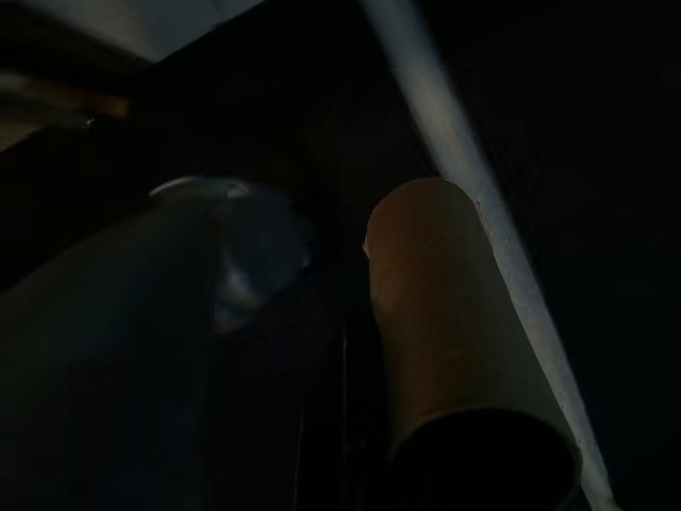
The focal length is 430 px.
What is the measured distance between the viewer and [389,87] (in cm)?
55.7

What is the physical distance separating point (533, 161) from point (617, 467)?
52.2cm

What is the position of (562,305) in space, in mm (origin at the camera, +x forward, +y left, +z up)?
(619, -332, -86)

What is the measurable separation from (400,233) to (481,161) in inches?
20.68

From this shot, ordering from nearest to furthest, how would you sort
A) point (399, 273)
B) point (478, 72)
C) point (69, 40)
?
point (399, 273) < point (69, 40) < point (478, 72)

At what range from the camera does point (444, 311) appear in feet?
0.24

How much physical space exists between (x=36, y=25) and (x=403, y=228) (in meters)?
0.40

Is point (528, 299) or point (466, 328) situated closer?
point (466, 328)

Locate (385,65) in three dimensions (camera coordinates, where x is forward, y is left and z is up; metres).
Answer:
(0.551, -0.062, 0.238)

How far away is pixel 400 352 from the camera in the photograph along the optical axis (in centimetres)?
7.0

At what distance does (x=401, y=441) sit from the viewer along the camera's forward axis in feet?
0.20

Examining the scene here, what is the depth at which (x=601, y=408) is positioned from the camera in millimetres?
654

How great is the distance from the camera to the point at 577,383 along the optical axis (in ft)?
2.12

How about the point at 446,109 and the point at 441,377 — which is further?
the point at 446,109

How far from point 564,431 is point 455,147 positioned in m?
0.55

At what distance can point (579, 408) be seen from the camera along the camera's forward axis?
2.147ft

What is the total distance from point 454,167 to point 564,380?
0.38 metres

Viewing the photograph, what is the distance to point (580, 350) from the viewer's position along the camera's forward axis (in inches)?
25.01

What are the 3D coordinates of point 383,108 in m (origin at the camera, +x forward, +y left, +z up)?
(0.563, -0.060, 0.185)

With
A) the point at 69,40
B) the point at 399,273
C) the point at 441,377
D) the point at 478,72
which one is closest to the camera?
the point at 441,377

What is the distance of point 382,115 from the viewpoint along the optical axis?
0.56m

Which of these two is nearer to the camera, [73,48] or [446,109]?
[73,48]
